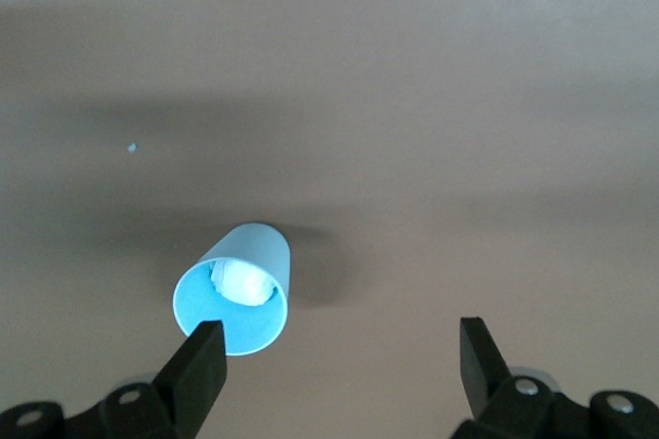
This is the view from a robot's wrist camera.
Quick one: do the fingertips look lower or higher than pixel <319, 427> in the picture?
Higher.
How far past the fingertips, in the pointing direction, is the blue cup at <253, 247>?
Around 156 millimeters.
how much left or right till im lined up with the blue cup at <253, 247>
Left by 74 millimeters.
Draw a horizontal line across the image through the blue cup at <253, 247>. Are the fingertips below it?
Yes.
